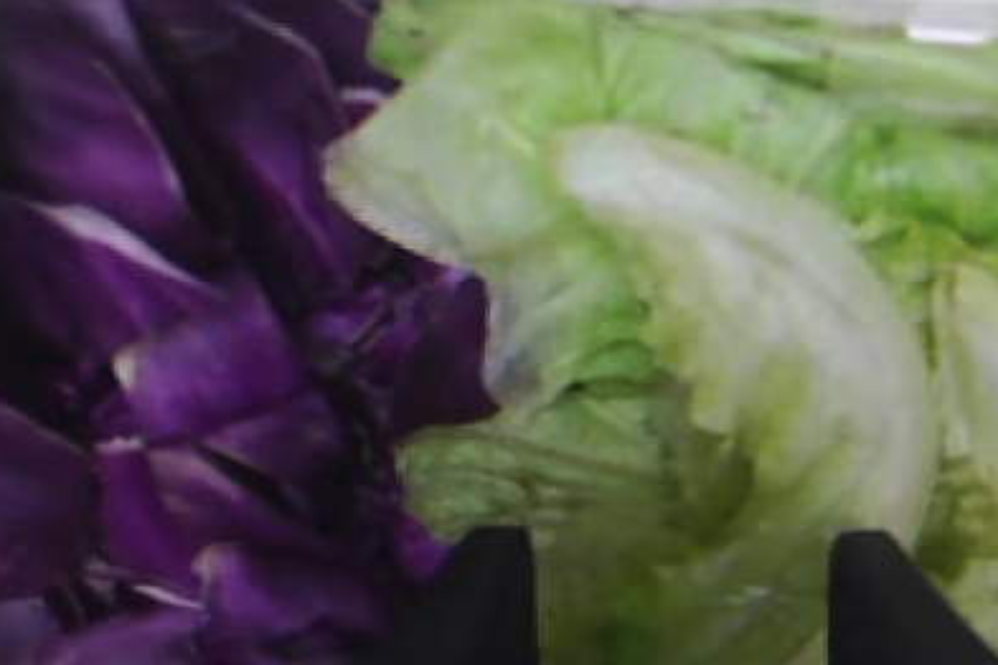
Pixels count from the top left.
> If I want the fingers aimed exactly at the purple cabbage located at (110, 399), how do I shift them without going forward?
Left 6.6 centimeters, up 0.9 centimeters
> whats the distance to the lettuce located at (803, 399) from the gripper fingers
2.5 centimeters
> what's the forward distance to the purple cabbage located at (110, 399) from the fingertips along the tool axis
3.0 centimeters
